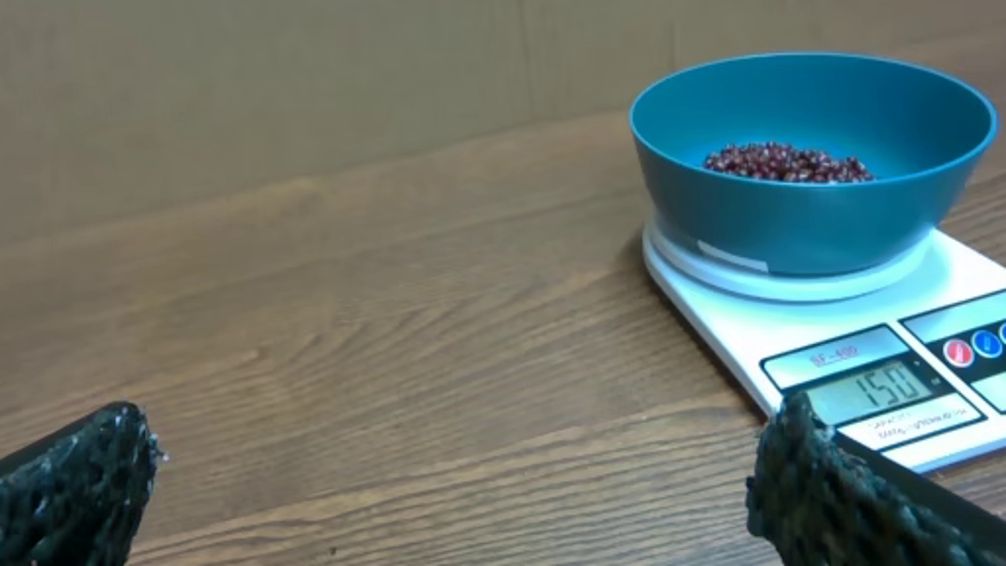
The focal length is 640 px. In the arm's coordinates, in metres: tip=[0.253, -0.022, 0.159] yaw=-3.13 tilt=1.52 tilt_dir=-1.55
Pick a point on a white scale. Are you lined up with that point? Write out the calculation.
White scale: at (936, 356)
Where the gripper would land if it went straight down: below the image
Offset right in the image ≈ 0.192 m
Offset up in the image ≈ 0.148 m
Image right, in the arm's axes = (cos(yaw), sin(yaw)) = (cos(-3.13), sin(-3.13)) = (-1.000, -0.012)
Image up, in the arm's axes = (-sin(yaw), cos(yaw)) = (0.012, -1.000)
Move = offset right × image right + offset up × image up = 0.192 × (-1.000, -0.012) + 0.148 × (0.012, -1.000) = (-0.190, -0.150) m
Target = tip + move = (0.253, -0.022) + (-0.190, -0.150) = (0.063, -0.172) m
Length of the move = √((-0.190)² + (-0.150)²) = 0.242 m
Lined up (within 0.02 m)? 0.242 ≥ 0.02, so no
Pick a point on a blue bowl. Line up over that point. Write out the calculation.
Blue bowl: at (879, 111)
Where the gripper would land if it went straight down: below the image
Offset right in the image ≈ 0.230 m
Offset up in the image ≈ 0.281 m
Image right, in the arm's axes = (cos(yaw), sin(yaw)) = (cos(-3.13), sin(-3.13)) = (-1.000, -0.012)
Image up, in the arm's axes = (-sin(yaw), cos(yaw)) = (0.012, -1.000)
Move = offset right × image right + offset up × image up = 0.230 × (-1.000, -0.012) + 0.281 × (0.012, -1.000) = (-0.227, -0.284) m
Target = tip + move = (0.253, -0.022) + (-0.227, -0.284) = (0.026, -0.306) m
Length of the move = √((-0.227)² + (-0.284)²) = 0.364 m
Lined up before the move (within 0.02 m)? 0.364 ≥ 0.02, so no
